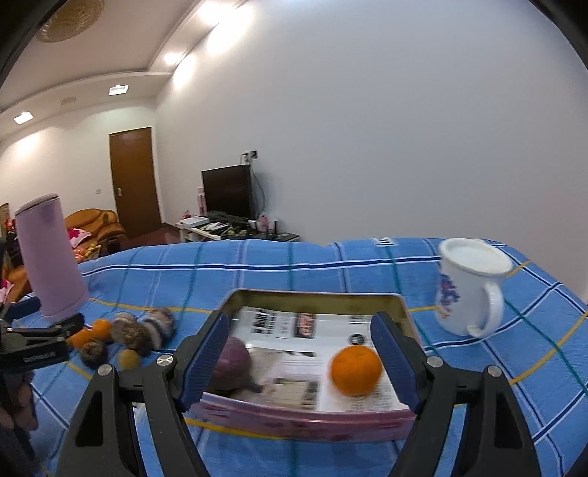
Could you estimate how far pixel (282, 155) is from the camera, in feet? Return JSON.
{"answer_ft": 5}
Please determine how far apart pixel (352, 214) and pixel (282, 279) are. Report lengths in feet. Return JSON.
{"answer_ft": 4}
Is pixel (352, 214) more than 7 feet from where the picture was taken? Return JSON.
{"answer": false}
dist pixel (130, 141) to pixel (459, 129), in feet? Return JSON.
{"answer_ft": 16}
